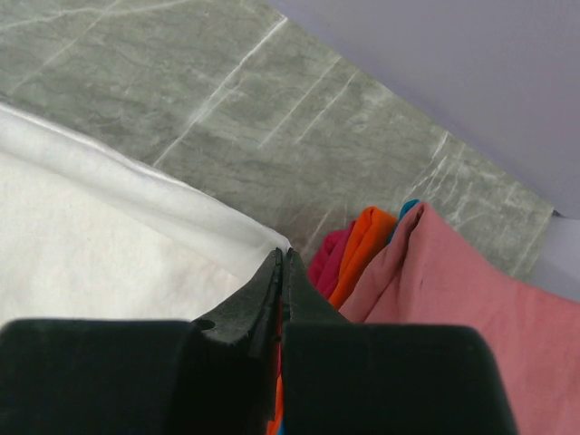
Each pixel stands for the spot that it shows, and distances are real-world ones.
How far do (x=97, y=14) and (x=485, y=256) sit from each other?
0.35 metres

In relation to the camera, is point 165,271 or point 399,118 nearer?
point 165,271

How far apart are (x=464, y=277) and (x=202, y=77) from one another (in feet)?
0.64

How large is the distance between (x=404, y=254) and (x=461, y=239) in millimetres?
43

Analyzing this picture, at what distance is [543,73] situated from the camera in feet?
0.68

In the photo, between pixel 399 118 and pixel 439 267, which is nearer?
pixel 439 267

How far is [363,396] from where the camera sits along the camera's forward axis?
0.03 meters

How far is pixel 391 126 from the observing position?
279 millimetres

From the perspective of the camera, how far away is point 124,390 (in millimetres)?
30

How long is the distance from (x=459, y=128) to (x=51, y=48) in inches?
11.47

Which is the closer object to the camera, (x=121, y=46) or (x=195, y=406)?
(x=195, y=406)

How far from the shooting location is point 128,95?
0.674ft

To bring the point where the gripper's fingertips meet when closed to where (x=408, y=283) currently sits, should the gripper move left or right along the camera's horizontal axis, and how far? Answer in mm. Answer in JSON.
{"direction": "right", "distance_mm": 60}

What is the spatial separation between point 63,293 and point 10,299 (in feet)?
0.08

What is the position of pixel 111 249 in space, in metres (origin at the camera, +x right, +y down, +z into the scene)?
(-0.107, 0.020, 0.205)

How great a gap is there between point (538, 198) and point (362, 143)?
0.21 metres

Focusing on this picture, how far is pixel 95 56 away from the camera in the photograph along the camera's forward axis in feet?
0.65

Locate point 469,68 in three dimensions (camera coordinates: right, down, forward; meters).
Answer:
(0.110, -0.094, 0.225)

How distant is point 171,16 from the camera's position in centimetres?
21.1

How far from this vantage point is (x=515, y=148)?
0.29 m

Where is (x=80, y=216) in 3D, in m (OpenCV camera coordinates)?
(-0.122, 0.000, 0.198)

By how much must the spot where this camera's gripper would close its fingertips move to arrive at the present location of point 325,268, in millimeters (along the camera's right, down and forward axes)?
(24, 17, 91)

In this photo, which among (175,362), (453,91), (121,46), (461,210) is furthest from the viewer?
(461,210)

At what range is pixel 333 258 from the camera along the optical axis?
0.24 meters

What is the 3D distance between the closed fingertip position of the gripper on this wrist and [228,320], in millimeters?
71

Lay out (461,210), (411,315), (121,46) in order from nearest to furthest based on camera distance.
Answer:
(411,315) → (121,46) → (461,210)

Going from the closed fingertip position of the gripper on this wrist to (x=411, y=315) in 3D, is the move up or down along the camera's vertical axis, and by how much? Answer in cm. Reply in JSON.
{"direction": "down", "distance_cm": 3.0}
